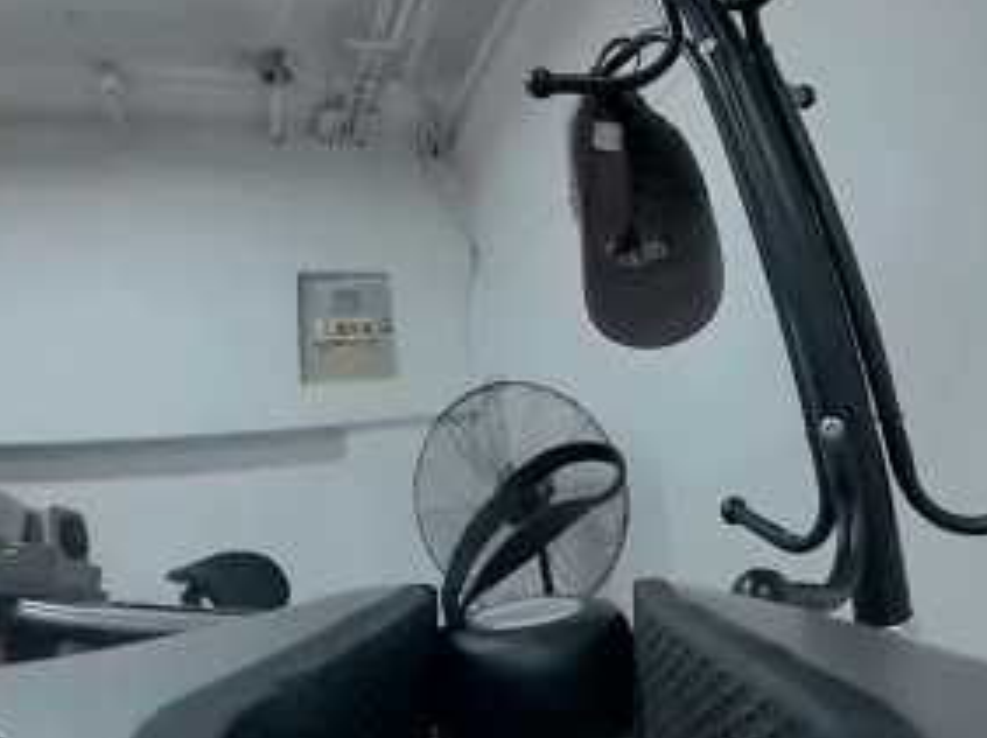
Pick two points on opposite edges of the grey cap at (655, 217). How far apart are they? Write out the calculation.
Physical span ≈ 13.6 cm
Endpoints: (578, 228), (713, 210)
Span in pixels = √((713 - 578)² + (228 - 210)²) = 136 px
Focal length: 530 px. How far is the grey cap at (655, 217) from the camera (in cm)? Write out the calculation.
Distance from the camera = focal length × physical span / span in pixels = 530 × 13.6 / 136 = 53.0 cm
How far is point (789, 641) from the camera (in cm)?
6.4
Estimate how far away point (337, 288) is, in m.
2.672
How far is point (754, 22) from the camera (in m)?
0.310
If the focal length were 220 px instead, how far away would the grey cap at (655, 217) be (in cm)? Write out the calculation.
Distance from the camera = focal length × physical span / span in pixels = 220 × 13.6 / 136 = 22.0 cm
